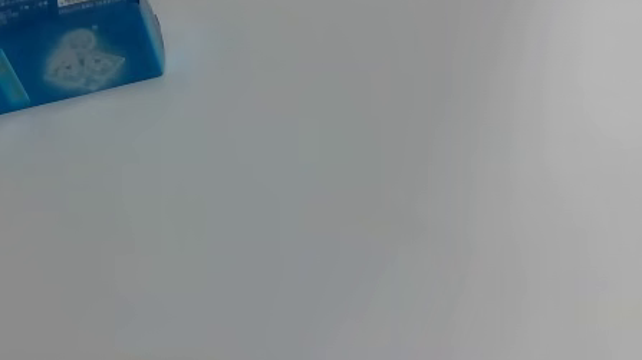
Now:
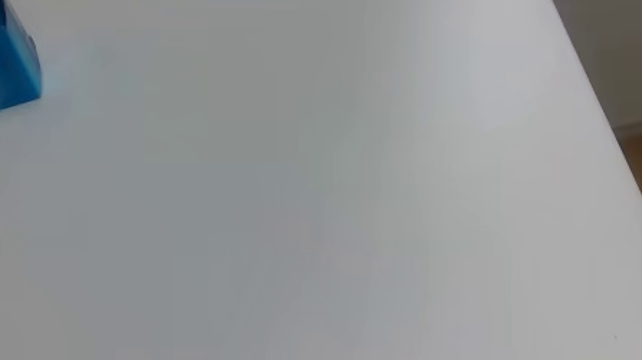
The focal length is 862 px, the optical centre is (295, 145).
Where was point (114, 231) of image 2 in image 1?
[230, 211]
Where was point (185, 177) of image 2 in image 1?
[303, 162]
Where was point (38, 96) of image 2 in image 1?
[160, 74]
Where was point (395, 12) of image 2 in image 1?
[523, 8]
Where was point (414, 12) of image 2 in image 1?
[543, 9]
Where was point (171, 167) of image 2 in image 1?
[289, 151]
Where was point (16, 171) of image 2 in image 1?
[138, 145]
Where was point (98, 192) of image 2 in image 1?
[216, 172]
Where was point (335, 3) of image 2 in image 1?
out of view
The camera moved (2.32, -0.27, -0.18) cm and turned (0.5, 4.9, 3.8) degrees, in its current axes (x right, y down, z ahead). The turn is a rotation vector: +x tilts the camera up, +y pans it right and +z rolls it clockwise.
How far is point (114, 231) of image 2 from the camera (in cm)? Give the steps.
Match in image 1: (230, 211)
Lens distortion: small
Corrected for the turn = (230, 211) rotated by (-0.5, -4.9, -3.8) degrees = (160, 226)
Disparity in x = 160 − 114 = 46 px
Pixels from centre = 160 − 295 = -135 px
Depth = (focal length × move right − pixels from centre × move ahead) / disparity = (862 × 2.32 − (-135) × (-0.18)) / 46 = (1999.84 − 24.3) / 46 = 1975.54 / 46 = 42.9 cm
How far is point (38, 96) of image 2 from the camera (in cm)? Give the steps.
Match in image 1: (160, 74)
Lens distortion: small
Corrected for the turn = (160, 74) rotated by (-0.5, -4.9, -3.8) degrees = (79, 92)
Disparity in x = 79 − 38 = 41 px
Pixels from centre = 79 − 295 = -216 px
Depth = (focal length × move right − pixels from centre × move ahead) / disparity = (862 × 2.32 − (-216) × (-0.18)) / 41 = (1999.84 − 38.88) / 41 = 1960.96 / 41 = 47.8 cm
